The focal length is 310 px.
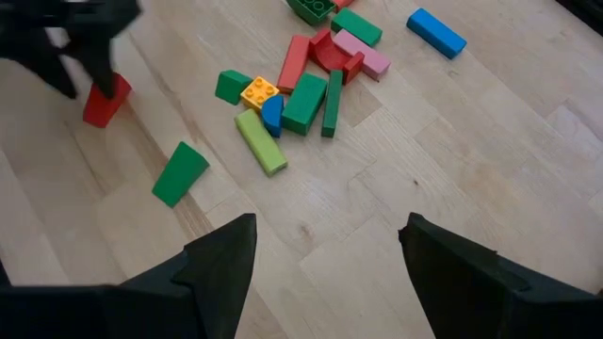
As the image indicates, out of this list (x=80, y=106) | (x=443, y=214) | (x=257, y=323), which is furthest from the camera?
(x=80, y=106)

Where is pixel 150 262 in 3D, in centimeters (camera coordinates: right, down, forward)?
(-15.4, 9.0, 30.3)

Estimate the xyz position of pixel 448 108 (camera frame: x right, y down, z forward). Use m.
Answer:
(0.171, -0.075, 0.361)

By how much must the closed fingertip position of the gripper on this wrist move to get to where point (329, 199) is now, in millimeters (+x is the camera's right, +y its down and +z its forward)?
(17, 10, 216)

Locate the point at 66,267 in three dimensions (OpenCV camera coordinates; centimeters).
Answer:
(-23.7, 9.6, 30.0)

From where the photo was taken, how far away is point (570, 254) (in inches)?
12.18

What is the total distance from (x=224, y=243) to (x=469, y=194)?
32.1 cm

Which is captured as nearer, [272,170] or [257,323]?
[257,323]

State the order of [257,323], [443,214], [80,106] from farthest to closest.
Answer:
[80,106] → [443,214] → [257,323]

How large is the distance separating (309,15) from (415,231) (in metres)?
0.361

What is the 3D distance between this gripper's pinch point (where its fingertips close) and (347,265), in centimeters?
21.2

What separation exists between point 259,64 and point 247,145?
0.109 meters

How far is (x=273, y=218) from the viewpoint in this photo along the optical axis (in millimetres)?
318

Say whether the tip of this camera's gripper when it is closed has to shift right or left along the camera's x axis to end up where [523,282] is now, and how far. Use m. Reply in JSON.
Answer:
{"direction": "right", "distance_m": 0.034}

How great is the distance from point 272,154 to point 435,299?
0.840 feet

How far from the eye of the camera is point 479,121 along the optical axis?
356 mm

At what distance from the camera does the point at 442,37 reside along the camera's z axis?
37.6 cm

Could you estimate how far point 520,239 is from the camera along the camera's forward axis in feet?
1.029

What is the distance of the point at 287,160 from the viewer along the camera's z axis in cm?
33.8

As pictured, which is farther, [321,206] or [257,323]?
[321,206]

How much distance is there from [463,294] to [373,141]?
28.4cm

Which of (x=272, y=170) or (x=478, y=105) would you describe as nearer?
(x=272, y=170)

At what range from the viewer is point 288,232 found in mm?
314

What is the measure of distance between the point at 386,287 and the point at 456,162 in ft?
0.520

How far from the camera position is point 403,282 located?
0.985 feet

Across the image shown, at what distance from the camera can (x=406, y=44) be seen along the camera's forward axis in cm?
38.9

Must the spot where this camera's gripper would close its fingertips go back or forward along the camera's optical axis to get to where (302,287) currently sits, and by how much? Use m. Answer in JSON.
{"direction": "forward", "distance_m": 0.189}
